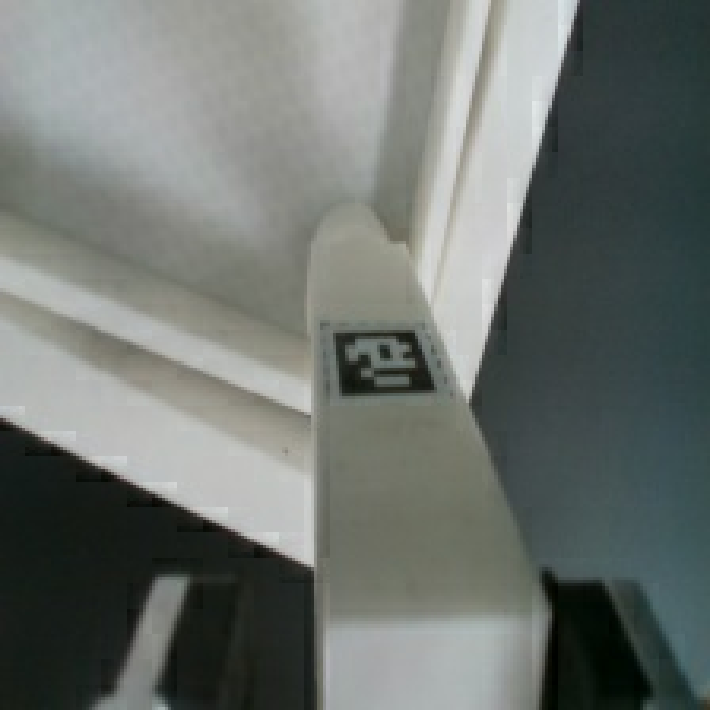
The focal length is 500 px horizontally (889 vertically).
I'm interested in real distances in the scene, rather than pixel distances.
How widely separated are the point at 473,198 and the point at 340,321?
67 mm

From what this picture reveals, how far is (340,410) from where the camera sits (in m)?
0.095

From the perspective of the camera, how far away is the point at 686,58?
0.193 m

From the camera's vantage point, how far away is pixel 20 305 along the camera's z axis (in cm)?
16.6

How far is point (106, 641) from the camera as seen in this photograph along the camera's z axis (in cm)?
21.9

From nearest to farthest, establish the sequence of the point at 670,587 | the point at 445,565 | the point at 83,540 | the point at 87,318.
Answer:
the point at 445,565, the point at 87,318, the point at 83,540, the point at 670,587

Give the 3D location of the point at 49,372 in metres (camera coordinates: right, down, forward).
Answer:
(-0.102, 0.004, 0.165)

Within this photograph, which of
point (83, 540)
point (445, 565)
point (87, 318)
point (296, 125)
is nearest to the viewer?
point (445, 565)

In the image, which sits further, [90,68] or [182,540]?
[182,540]

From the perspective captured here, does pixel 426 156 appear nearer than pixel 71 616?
Yes

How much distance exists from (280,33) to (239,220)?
0.134 feet

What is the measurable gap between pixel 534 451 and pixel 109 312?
17.1cm

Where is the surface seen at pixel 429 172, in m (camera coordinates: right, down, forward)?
(0.025, -0.035, 0.179)

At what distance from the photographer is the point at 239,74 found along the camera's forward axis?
0.582ft

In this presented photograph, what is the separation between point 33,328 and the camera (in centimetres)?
16.5

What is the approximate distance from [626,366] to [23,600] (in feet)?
0.860

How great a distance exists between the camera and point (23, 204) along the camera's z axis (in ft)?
0.585

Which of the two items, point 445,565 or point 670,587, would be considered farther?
point 670,587

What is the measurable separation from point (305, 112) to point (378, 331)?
8.3 cm

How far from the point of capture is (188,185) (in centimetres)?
18.3

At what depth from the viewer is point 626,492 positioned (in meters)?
0.229

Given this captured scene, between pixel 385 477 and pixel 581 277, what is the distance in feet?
0.512

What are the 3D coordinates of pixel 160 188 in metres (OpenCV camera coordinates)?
(-0.073, -0.033, 0.182)
